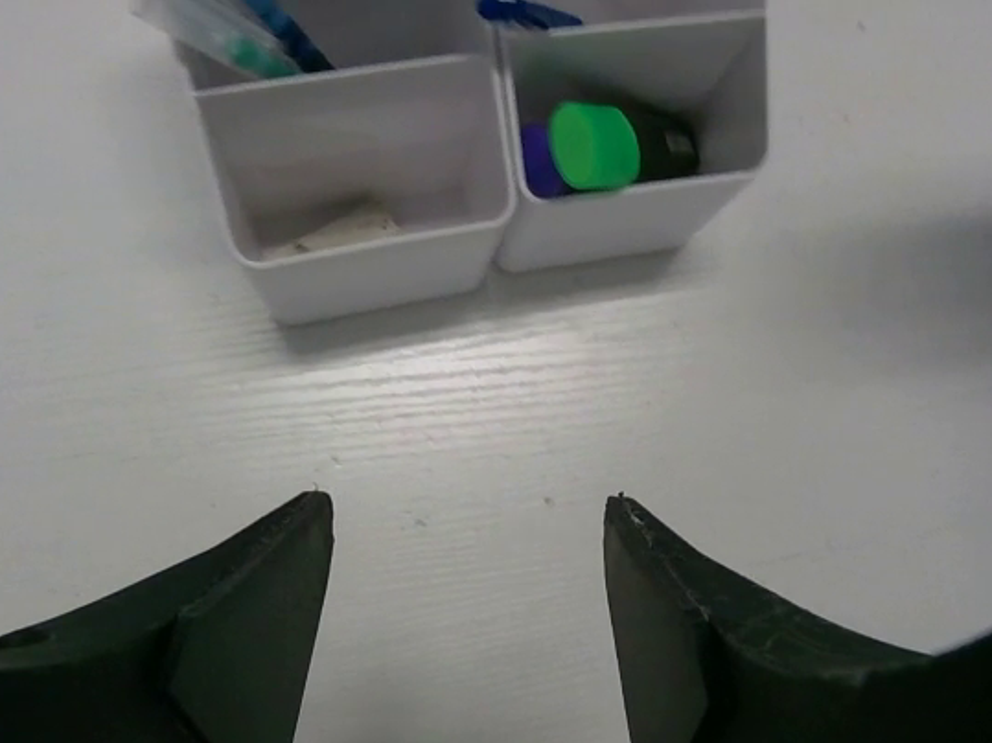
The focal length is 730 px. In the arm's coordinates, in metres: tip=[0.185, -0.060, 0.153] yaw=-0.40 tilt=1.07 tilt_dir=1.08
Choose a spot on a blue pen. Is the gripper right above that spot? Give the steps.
Blue pen: pixel (286, 26)
Spot straight below the gripper: (421, 535)
Error right in the image: about -0.052 m
Error up in the image: about 0.161 m
Image right, in the arm's axes = (cos(yaw), sin(yaw)) = (cos(-0.40), sin(-0.40)) = (0.921, -0.389)
Image up, in the arm's axes = (-sin(yaw), cos(yaw)) = (0.389, 0.921)
Move = error right * image right + error up * image up = -0.052 * (0.921, -0.389) + 0.161 * (0.389, 0.921) = (0.015, 0.169) m
Goal = tip + move = (0.185, -0.060) + (0.015, 0.169) = (0.200, 0.109) m
Distance to move = sqrt(0.015^2 + 0.169^2) = 0.170 m
Lined up (within 0.02 m)? 0.170 >= 0.02, so no
